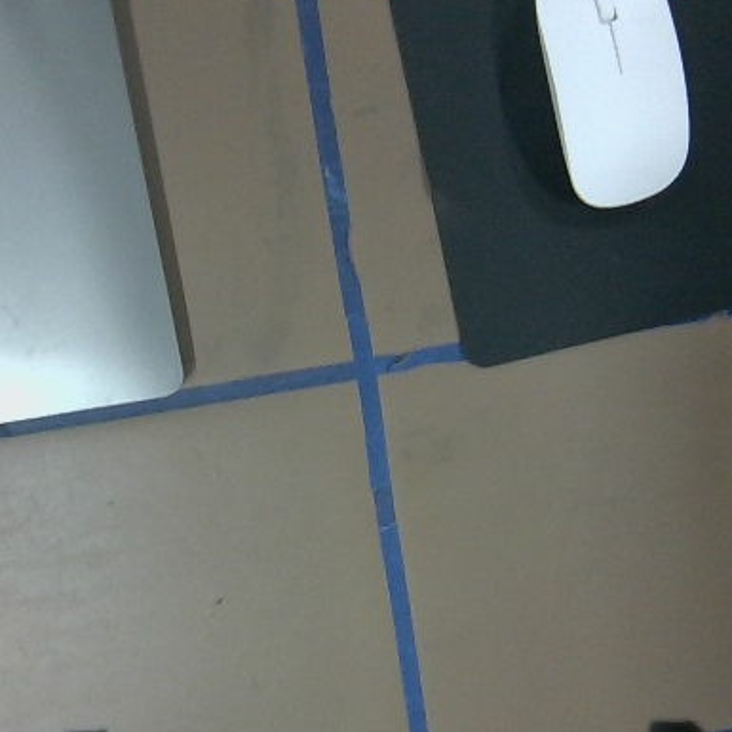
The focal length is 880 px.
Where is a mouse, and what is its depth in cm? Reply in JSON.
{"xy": [611, 46], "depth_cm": 38.6}
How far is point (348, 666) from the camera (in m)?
0.472
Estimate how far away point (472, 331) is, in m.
0.435
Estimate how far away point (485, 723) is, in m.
0.483
